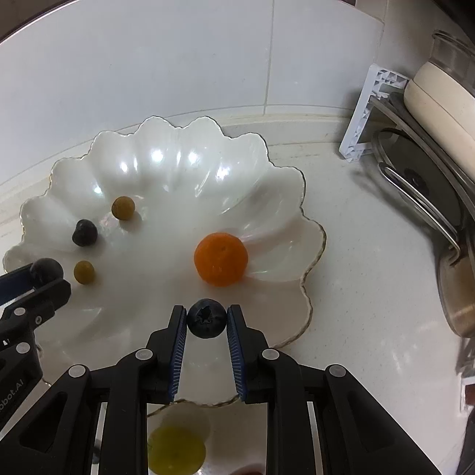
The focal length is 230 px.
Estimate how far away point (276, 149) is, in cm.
29.7
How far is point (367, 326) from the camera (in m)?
0.180
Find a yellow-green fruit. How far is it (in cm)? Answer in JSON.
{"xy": [122, 208], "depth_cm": 22.3}
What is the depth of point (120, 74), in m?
0.175
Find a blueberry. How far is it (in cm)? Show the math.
Pixel: (206, 317)
Opposite edges: (192, 333), (221, 304)
Size in the image = sqrt((221 - 192)^2 + (333 - 304)^2) = 41 px
Actual size ≈ 2.2 cm
Depth = focal length * actual size / size in the image = 230 * 2.2 / 41 = 12.3 cm
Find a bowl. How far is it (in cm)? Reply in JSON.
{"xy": [194, 182], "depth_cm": 24.6}
